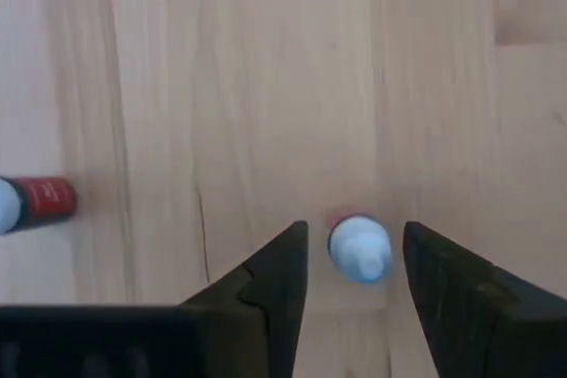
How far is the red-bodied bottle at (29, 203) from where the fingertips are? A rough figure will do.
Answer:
102 mm.
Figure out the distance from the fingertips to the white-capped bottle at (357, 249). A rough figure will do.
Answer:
7 mm.
